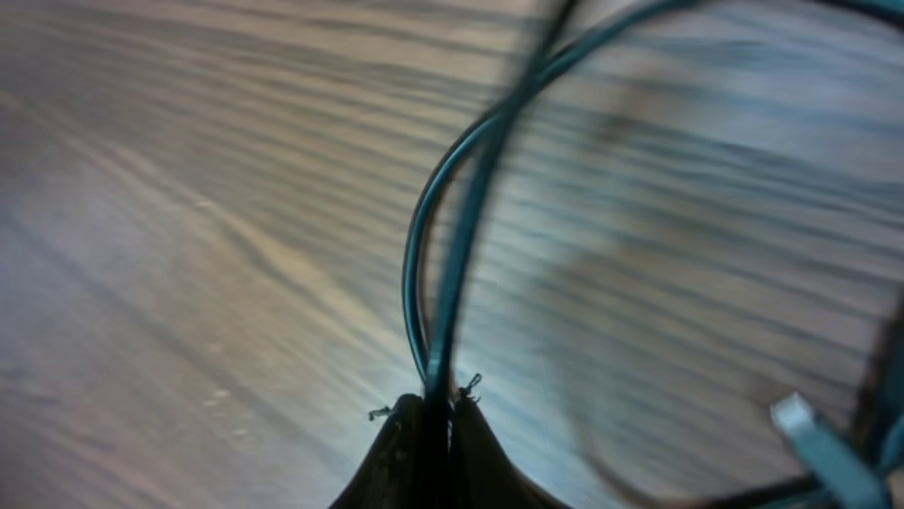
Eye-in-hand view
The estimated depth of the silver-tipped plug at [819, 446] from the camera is 12.4 centimetres.
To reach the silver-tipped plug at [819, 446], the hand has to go right.
